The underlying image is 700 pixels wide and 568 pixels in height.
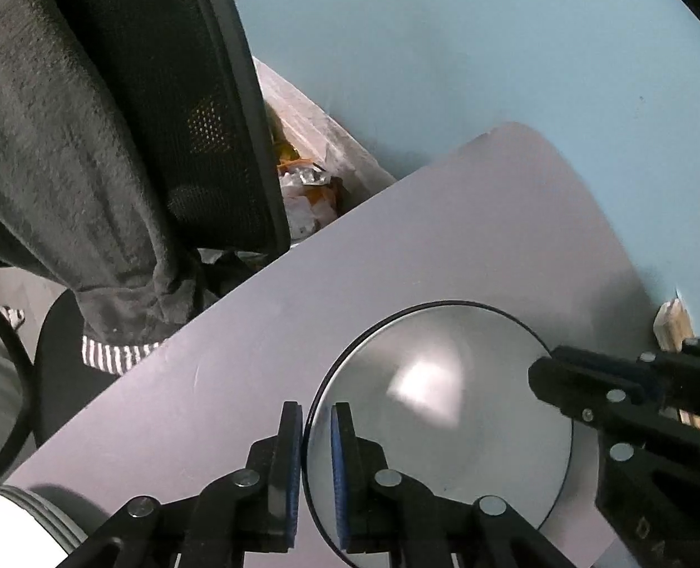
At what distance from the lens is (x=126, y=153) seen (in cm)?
20.9

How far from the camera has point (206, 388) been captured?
0.189 metres

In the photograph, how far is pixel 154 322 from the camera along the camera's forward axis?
0.384 metres

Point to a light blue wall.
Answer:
[482,49]

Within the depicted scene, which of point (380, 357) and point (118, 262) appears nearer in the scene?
point (380, 357)

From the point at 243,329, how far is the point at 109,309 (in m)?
0.316

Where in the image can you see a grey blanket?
(25,138)

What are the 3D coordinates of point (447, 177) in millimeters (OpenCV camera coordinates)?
(74, -81, 242)

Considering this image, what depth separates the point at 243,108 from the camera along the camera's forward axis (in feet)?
0.538

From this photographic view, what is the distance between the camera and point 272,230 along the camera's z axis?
0.824 ft

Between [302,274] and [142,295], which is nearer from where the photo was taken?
[302,274]

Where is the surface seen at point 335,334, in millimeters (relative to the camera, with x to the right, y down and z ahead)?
(-9, 31, 205)

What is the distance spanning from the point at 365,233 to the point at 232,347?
0.112 meters

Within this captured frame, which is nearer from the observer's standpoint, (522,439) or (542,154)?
(522,439)

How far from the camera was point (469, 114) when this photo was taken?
336mm

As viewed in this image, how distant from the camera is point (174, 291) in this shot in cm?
37.0

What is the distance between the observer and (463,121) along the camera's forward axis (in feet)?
1.154

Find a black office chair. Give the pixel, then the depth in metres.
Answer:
[181,116], 0.192 metres

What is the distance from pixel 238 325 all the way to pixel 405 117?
379mm
